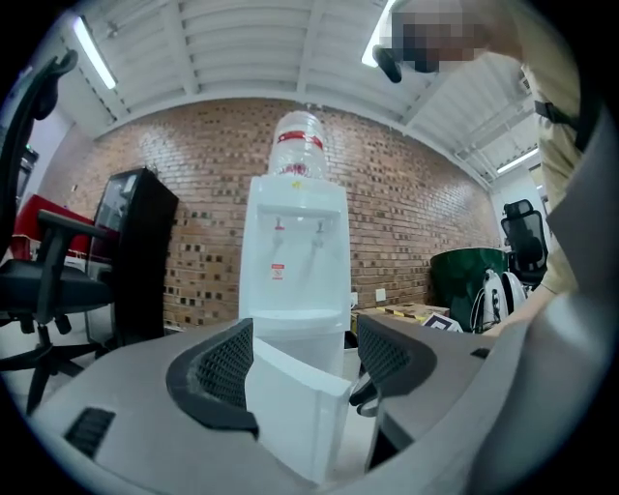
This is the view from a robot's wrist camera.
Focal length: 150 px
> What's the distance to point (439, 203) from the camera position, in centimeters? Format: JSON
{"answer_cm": 144.5}
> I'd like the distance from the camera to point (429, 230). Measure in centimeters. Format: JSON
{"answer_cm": 130.7}
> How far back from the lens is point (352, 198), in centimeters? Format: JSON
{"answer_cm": 115.2}
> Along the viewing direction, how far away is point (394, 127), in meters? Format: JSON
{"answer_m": 1.574}
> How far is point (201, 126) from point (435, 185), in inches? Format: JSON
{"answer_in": 111.2}
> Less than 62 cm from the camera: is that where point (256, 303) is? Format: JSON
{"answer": true}
